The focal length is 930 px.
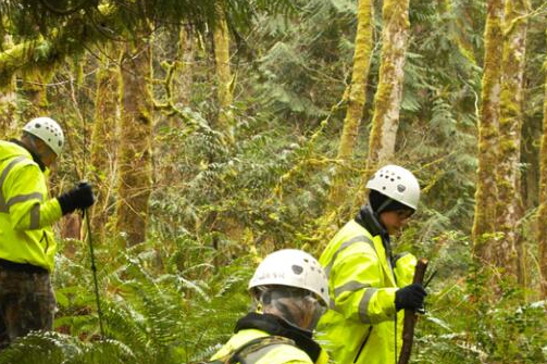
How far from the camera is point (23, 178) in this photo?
6.73 meters

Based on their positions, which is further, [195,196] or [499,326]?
[195,196]

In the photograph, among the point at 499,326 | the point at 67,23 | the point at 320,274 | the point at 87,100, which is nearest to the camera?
the point at 320,274

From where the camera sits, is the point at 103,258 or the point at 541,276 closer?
the point at 103,258

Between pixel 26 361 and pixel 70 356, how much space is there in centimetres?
30

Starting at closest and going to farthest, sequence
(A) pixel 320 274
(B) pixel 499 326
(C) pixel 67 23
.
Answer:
(A) pixel 320 274
(C) pixel 67 23
(B) pixel 499 326

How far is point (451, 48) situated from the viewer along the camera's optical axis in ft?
78.2

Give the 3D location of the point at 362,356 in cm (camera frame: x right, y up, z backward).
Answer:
(53, -107, -575)

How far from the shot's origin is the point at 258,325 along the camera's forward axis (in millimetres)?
3666

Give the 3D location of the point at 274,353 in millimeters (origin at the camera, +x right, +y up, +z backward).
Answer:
(3, -641, -3490)

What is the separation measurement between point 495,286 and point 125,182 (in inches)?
191

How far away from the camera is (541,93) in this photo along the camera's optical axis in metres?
29.0

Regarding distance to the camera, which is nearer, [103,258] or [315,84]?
[103,258]

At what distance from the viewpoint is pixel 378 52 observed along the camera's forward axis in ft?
78.9

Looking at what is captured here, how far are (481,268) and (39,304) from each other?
19.4ft

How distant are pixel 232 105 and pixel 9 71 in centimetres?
566

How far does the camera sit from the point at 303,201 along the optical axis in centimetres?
1725

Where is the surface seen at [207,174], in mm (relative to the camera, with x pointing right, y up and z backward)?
(-1077, 121, -15121)

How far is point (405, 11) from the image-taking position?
13.9 m

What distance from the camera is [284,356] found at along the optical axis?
348 centimetres

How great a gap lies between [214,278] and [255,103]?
51.9 ft

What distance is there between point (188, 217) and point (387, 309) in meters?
10.6

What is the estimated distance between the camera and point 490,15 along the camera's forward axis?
1337 cm
